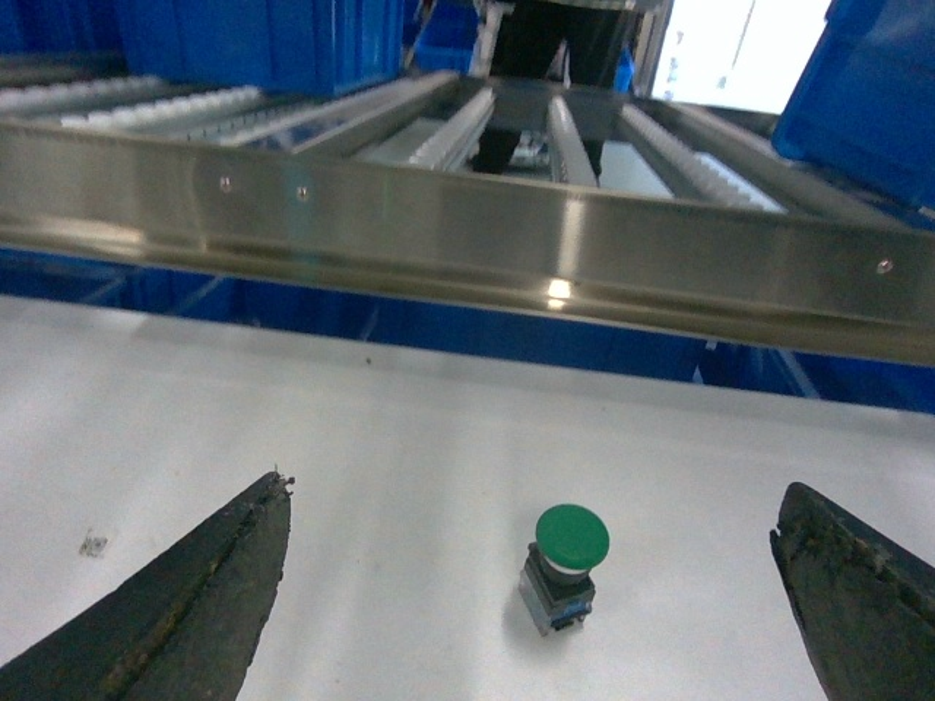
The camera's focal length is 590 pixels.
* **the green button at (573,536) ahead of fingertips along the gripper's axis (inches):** 5.5
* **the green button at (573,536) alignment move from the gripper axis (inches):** 1.5 to the right, 6.2 down
